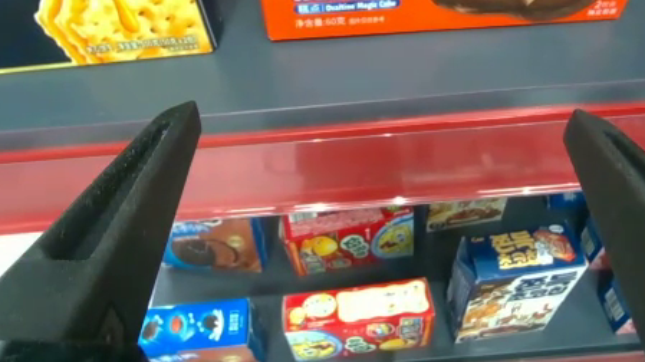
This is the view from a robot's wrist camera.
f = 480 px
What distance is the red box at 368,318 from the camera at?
43.8 centimetres

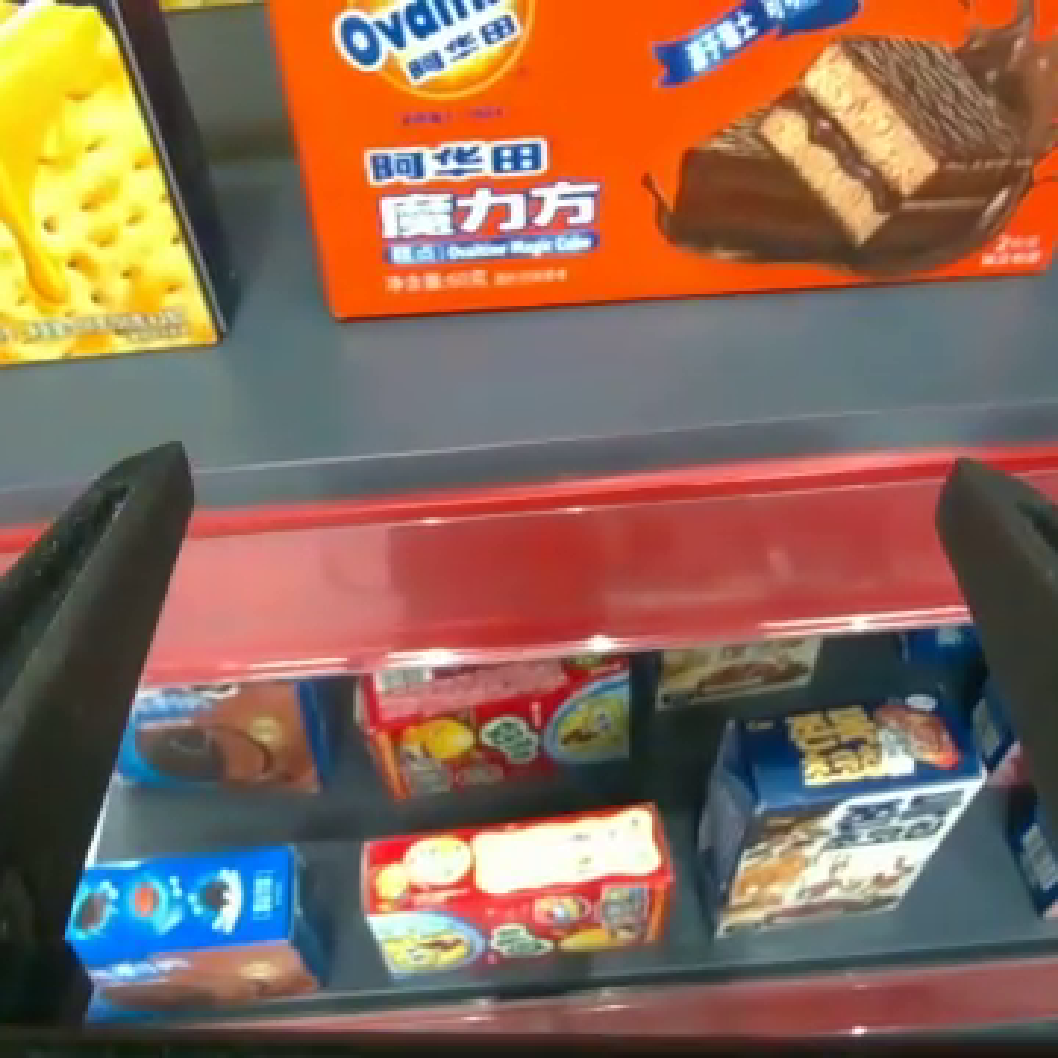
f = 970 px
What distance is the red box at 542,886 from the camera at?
44.0 centimetres

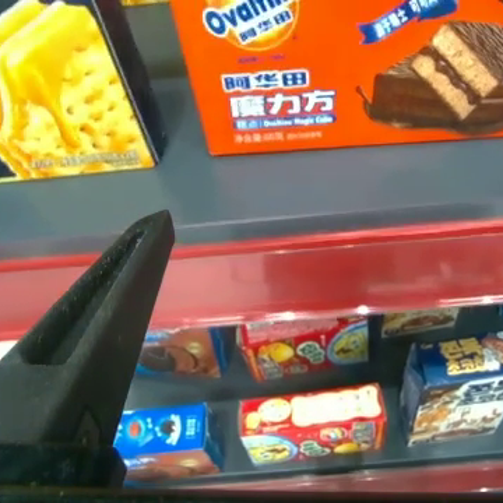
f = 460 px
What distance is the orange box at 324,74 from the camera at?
19.8 centimetres

